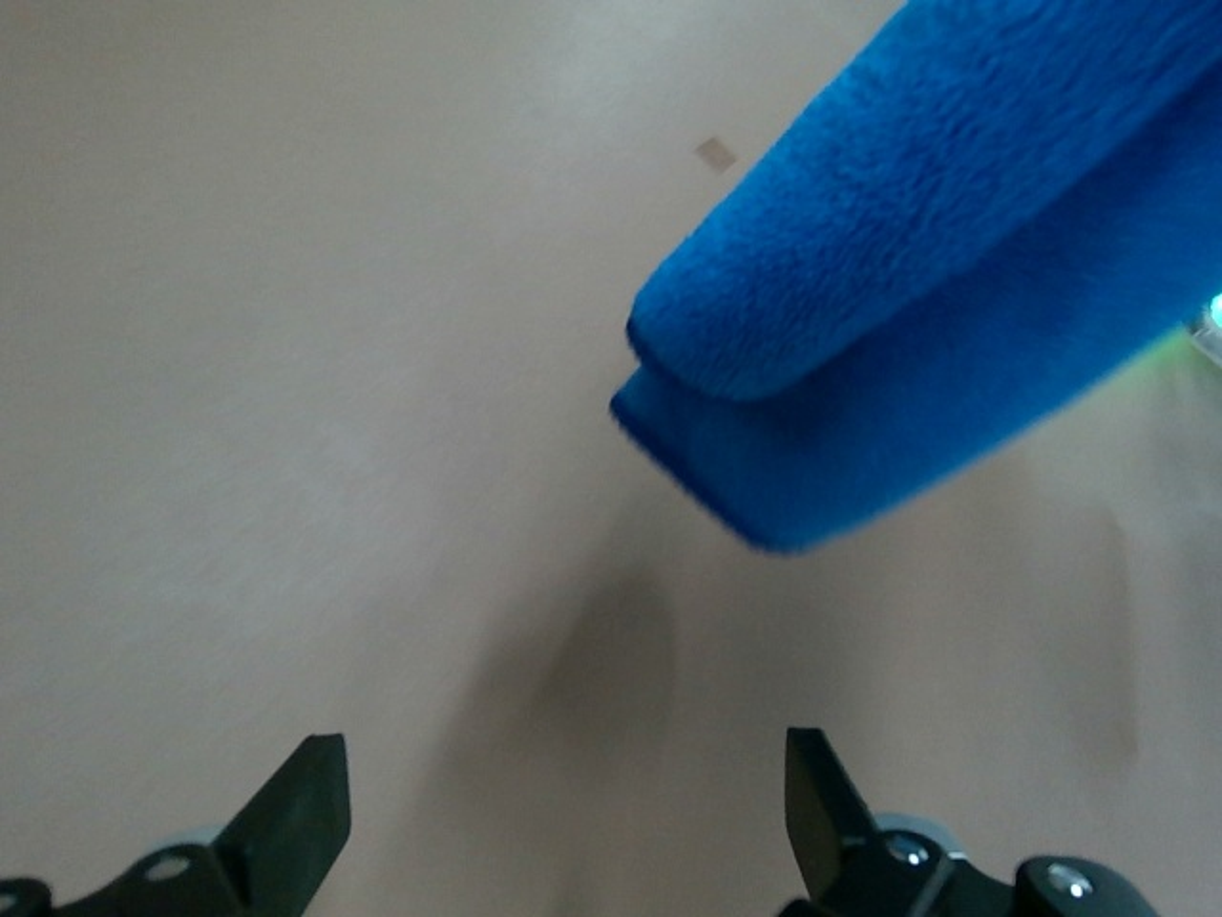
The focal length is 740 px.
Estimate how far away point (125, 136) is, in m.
0.320
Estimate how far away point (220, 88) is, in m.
0.350
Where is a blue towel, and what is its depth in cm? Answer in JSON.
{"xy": [986, 218], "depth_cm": 16.8}
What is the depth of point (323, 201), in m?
0.352
